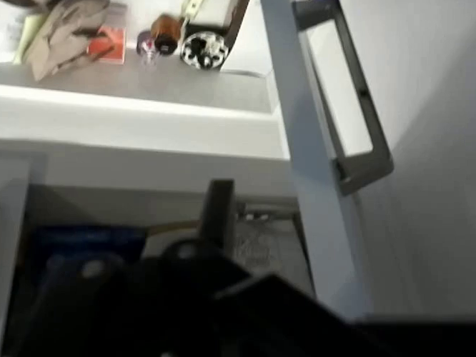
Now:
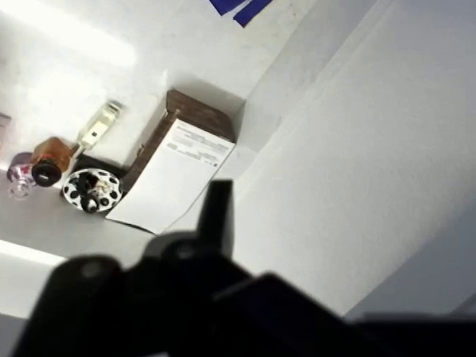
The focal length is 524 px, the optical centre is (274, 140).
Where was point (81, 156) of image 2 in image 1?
[188, 25]
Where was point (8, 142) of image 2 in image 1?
[131, 25]
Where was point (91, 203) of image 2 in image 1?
[206, 60]
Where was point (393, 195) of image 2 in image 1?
[437, 22]
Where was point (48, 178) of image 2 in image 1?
[168, 49]
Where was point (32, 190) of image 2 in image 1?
[158, 59]
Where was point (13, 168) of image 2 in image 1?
[140, 45]
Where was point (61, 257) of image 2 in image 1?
[193, 109]
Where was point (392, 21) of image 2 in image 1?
out of view
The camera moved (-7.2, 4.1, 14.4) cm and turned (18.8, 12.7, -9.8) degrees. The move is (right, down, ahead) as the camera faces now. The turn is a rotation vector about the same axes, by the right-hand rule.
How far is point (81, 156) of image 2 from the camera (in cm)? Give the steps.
Match in image 1: (188, 25)
Lens distortion: small
Without the rotation = (188, 25) rotated by (-18.8, -12.7, 9.8) degrees = (72, 173)
Disparity in y = 173 - 156 = 17 px
Pixels from centre = 173 - 140 = 33 px
Depth = (focal length * move down - pixels from centre * move ahead) / disparity = (524 * 4.1 - 33 * 14.4) / 17 = (2148.4 - 475.2) / 17 = 1673.2 / 17 = 98.4 cm
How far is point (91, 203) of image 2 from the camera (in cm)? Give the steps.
Match in image 1: (206, 60)
Lens distortion: small
Without the rotation = (206, 60) rotated by (-18.8, -12.7, 9.8) degrees = (82, 212)
Disparity in x = 82 - 91 = -9 px, too small to triangulate
Depth ~ 98.7 cm
